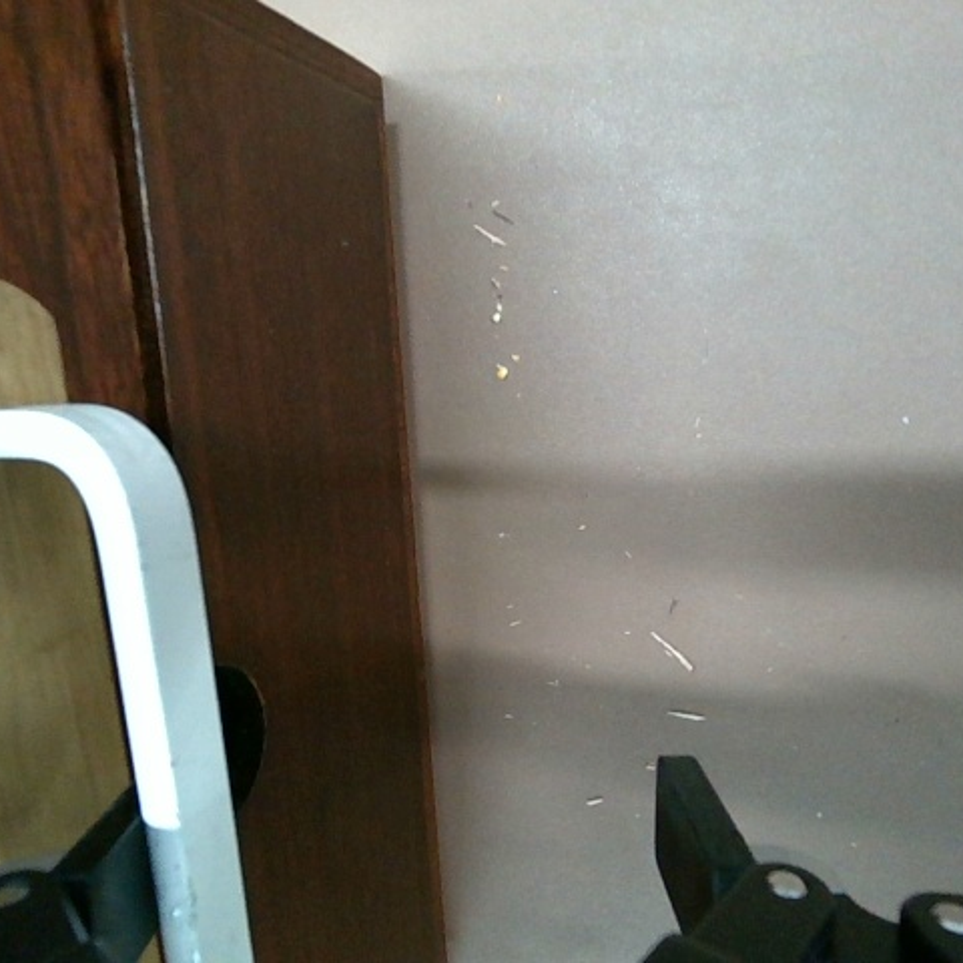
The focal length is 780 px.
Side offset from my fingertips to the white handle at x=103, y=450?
For the white handle at x=103, y=450: 1.7 inches to the left.
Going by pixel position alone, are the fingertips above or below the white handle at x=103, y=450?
In the photo, the fingertips are below the white handle at x=103, y=450.
